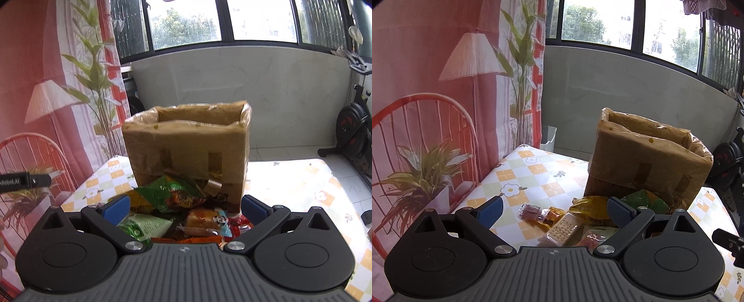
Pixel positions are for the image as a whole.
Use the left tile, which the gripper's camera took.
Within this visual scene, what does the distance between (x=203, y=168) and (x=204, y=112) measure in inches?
8.28

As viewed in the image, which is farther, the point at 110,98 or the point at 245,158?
the point at 110,98

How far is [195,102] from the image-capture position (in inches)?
60.17

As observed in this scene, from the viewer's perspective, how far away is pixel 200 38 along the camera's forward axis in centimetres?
135.3

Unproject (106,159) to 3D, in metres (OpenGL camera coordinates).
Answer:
(-0.386, -0.026, -0.793)

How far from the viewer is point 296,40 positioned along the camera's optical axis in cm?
114.8

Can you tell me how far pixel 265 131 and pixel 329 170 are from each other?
3.751 ft

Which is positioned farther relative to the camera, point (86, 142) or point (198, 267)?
point (86, 142)

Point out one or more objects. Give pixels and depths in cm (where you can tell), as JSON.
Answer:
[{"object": "box", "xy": [188, 146], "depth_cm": 34.9}, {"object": "pale green packet", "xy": [143, 226], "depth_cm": 29.6}, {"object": "wrapped cake", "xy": [201, 217], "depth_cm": 31.2}, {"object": "big green bag", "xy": [167, 192], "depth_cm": 31.5}, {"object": "exercise bike", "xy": [353, 130]}]

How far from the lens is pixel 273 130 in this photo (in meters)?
1.519

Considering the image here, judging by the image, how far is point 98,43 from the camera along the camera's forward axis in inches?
25.36

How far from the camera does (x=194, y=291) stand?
0.119 ft

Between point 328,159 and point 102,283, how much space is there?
183.5 cm

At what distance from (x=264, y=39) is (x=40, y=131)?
177.5 centimetres

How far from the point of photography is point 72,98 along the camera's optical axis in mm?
568

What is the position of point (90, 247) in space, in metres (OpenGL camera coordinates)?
(-0.035, -0.034, -0.050)

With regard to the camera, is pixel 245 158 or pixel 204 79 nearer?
pixel 245 158

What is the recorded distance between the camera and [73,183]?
0.598 metres
